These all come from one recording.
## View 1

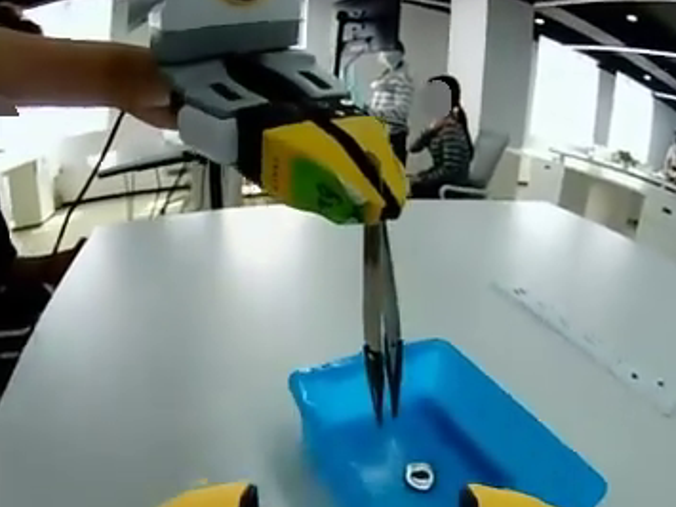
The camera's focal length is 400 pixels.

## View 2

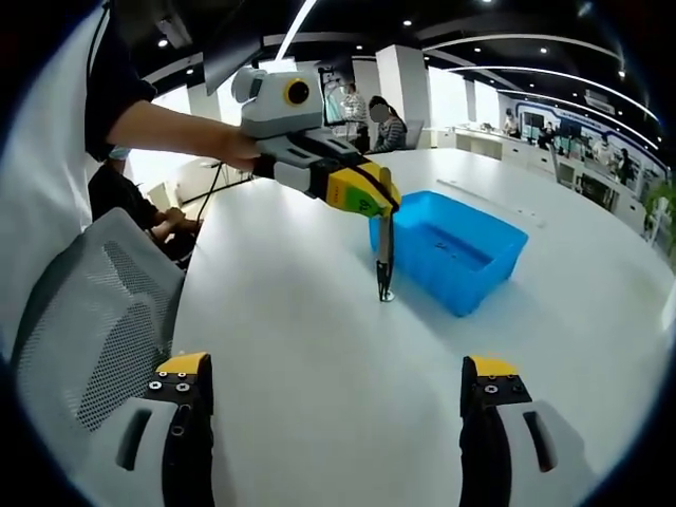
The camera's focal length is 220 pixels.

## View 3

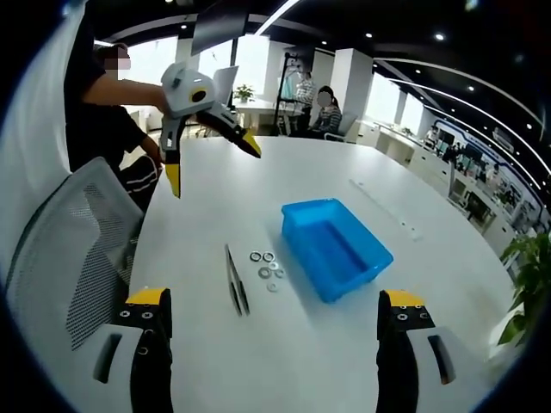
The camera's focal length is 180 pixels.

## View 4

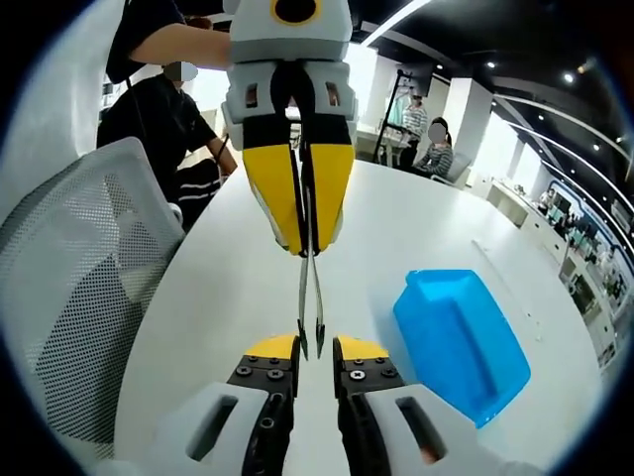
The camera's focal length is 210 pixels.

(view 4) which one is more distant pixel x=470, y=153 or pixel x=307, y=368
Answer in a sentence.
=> The more distant is pixel x=470, y=153.
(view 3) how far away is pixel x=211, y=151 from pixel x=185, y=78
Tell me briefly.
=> 17.2 in
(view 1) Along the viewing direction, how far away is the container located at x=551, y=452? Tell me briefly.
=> Somewhere near 7.3 in.
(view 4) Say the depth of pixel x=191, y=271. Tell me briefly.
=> 8.0 in.
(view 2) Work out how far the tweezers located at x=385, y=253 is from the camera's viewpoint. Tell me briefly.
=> Roughly 6.8 in.
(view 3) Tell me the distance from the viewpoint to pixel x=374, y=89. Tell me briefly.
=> 145.5 in or so.
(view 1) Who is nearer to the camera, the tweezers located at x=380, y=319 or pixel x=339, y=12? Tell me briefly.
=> The tweezers located at x=380, y=319, by the look of it.
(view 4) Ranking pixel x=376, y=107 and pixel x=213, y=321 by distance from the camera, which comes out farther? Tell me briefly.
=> Pixel x=376, y=107, by depth.
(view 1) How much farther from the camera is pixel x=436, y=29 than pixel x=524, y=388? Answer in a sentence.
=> It's 154.1 in farther away.
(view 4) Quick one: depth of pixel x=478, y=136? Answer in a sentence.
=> I'd say 114.6 in.
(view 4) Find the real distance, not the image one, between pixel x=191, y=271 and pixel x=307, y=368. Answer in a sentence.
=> That's roughly 6.4 in.
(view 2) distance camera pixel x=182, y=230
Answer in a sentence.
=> It's roughly 28.6 in from the lens.
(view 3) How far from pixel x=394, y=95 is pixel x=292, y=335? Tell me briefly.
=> Around 254.8 in.
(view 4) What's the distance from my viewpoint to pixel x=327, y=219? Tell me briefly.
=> 3.2 in, roughly.
